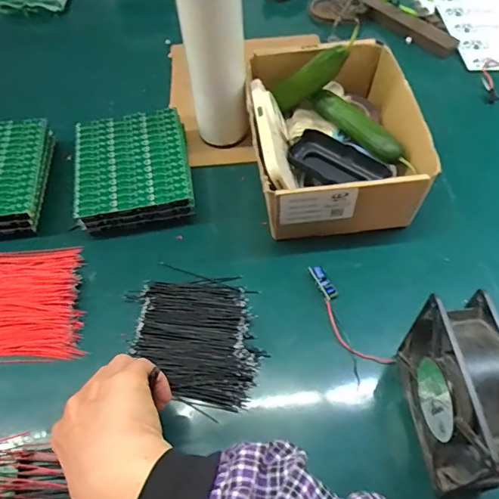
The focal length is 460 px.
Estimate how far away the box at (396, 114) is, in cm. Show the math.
Endpoints: (357, 39), (357, 232)
True span ≈ 22.0 cm
Span in pixels = 232 - 39 = 193 px
Depth = focal length * true span / span in pixels = 460 * 22.0 / 193 = 52.4 cm
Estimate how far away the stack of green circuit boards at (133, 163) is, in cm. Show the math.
Endpoints: (133, 114), (133, 227)
True span ≈ 13.3 cm
Span in pixels = 227 - 114 = 113 px
Depth = focal length * true span / span in pixels = 460 * 13.3 / 113 = 54.1 cm
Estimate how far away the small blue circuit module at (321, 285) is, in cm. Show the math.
Endpoints: (311, 266), (332, 299)
True span ≈ 3.9 cm
Span in pixels = sqrt((332 - 311)^2 + (299 - 266)^2) = 39 px
Depth = focal length * true span / span in pixels = 460 * 3.9 / 39 = 46.0 cm
